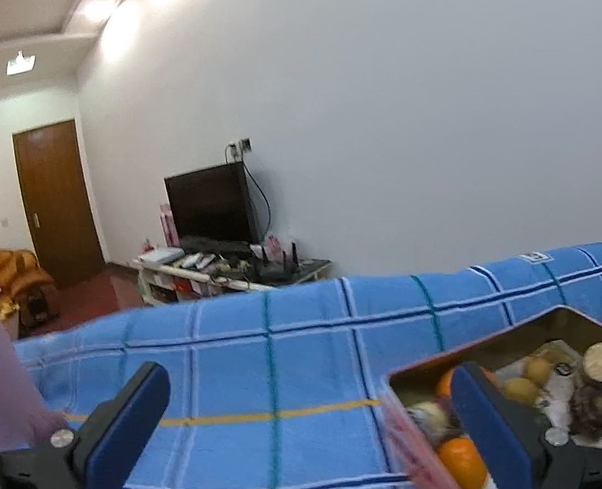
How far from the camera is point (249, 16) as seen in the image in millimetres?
1512

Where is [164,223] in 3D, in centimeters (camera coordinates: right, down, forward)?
(-101.1, -16.3, 238.4)

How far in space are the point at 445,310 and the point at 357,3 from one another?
1.387 metres

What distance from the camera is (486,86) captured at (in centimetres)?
97.5

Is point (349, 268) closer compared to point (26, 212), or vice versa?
point (349, 268)

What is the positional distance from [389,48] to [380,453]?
1.360 meters

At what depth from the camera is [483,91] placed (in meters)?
0.988

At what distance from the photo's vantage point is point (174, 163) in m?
2.308

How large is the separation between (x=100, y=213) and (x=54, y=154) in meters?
1.037

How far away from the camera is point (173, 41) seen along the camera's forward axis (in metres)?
1.958

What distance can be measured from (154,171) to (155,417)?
9.107 feet

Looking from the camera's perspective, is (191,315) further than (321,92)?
No

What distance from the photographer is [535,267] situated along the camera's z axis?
0.309 meters

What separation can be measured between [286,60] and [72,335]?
1.522 m

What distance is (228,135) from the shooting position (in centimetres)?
186.3

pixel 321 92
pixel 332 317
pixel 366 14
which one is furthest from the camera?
pixel 321 92

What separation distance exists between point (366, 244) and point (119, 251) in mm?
3216

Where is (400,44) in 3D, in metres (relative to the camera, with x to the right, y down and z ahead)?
(0.378, -0.789, 1.122)

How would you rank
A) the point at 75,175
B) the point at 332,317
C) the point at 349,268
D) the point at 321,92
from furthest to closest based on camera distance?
1. the point at 75,175
2. the point at 349,268
3. the point at 321,92
4. the point at 332,317

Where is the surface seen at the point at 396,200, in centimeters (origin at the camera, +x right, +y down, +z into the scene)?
(38.8, -18.5, 134.7)

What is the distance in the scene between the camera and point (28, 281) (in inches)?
94.29

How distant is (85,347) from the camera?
1.047 feet

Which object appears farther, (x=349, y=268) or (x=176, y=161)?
(x=176, y=161)
